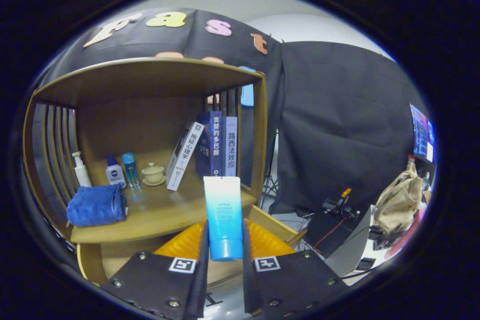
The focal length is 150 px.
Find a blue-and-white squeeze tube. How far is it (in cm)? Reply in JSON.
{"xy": [223, 216], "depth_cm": 13.1}
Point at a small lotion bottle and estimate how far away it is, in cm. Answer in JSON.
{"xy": [115, 172], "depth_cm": 38.8}
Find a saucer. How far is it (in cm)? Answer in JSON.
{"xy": [154, 183], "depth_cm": 44.9}
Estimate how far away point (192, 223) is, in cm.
29.2
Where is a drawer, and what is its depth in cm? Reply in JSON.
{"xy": [272, 222], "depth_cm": 32.8}
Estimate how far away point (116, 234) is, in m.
0.21
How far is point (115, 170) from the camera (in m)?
0.39
